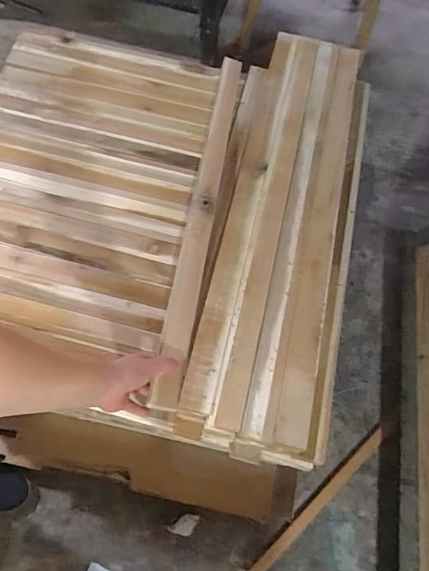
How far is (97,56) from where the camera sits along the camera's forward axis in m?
0.940

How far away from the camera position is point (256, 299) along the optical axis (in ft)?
2.040

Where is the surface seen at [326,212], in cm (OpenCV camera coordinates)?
(17.9, -11.6, 69.3)

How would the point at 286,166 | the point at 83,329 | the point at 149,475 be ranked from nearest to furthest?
the point at 83,329 < the point at 286,166 < the point at 149,475

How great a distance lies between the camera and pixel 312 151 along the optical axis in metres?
0.767

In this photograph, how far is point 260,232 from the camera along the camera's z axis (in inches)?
26.78

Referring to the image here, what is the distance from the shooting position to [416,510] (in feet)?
2.745

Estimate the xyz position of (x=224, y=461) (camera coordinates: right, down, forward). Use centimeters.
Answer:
(2.1, 35.6, 87.9)

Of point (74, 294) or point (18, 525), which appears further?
point (18, 525)

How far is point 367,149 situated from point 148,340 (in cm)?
113.8

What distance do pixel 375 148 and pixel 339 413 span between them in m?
0.908

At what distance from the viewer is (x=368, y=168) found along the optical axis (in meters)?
1.448

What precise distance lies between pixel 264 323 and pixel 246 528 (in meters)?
0.584

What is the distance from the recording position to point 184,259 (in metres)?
0.711

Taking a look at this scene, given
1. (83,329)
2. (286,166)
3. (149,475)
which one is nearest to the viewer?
(83,329)

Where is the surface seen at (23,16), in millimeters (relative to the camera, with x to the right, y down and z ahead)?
(-715, -1008, 1625)

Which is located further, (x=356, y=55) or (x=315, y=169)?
(x=356, y=55)

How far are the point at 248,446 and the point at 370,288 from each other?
0.756 m

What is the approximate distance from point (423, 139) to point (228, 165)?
0.998m

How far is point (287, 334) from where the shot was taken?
0.596 meters

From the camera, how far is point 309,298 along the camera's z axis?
62.3cm

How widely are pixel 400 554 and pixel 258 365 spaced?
22.48 inches

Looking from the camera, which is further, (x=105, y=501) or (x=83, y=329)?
(x=105, y=501)
